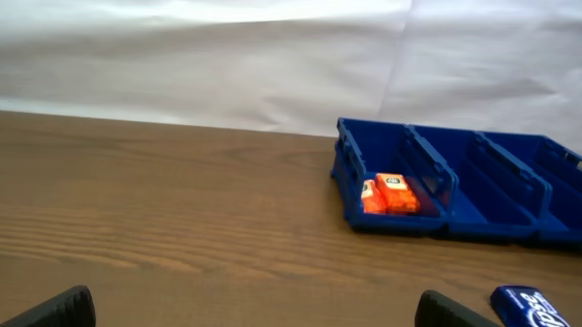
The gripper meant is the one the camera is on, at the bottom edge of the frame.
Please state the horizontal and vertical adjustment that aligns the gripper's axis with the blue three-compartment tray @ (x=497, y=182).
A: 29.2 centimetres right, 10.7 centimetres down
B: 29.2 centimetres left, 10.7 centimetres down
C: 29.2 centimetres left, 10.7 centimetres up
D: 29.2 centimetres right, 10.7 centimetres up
A
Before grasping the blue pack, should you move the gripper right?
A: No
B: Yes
B
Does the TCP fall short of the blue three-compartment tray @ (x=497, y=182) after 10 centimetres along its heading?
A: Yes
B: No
A
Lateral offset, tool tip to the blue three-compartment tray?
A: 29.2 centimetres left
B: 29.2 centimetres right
B
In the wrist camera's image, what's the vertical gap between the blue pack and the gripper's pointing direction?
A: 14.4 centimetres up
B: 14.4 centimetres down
B
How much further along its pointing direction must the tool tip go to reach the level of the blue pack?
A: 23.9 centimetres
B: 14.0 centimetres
B
